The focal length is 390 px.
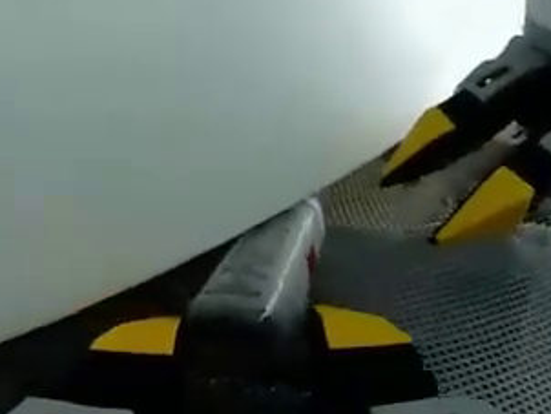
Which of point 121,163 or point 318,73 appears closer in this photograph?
point 121,163

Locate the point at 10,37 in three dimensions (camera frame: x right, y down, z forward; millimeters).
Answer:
(-78, -46, 85)

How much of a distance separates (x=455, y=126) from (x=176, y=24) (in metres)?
0.141

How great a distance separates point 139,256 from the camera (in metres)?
0.117

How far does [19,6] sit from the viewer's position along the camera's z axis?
8.6cm

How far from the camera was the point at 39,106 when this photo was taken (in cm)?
9.4

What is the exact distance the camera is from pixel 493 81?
180 mm

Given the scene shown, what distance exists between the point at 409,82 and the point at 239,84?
14.6cm

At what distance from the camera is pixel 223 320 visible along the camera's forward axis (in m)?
0.105

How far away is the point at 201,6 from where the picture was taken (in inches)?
5.14

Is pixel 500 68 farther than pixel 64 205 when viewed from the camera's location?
Yes

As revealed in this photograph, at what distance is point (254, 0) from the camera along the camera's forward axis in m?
0.149

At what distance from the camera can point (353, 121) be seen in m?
0.193

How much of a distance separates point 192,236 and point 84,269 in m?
0.039

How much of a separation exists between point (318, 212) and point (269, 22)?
0.289 ft

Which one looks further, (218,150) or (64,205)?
(218,150)

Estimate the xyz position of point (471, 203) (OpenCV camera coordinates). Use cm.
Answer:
(8.4, 0.1, 15.1)

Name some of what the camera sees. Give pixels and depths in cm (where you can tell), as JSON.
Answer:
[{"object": "slim white tube", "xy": [267, 265], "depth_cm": 12.6}, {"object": "grey mesh storage tray", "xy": [522, 301]}]
